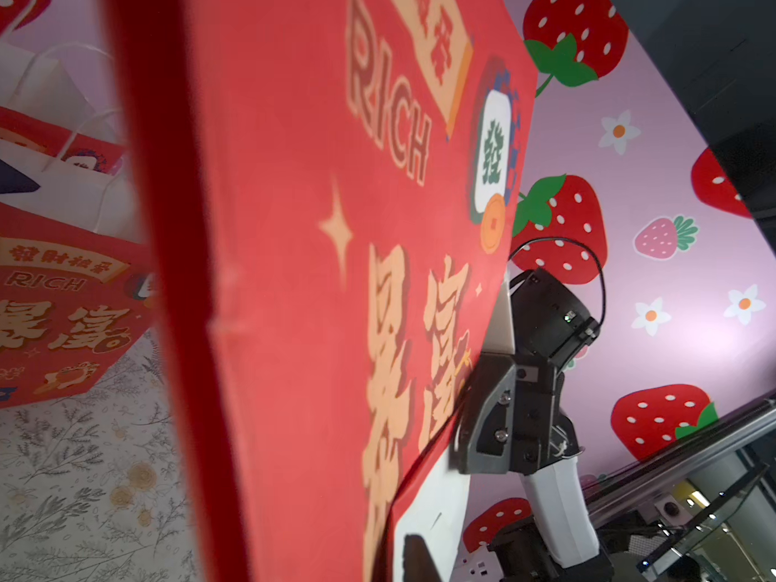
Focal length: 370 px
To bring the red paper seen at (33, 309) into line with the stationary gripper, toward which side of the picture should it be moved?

Right.

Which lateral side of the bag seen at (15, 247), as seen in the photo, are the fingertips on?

Right.

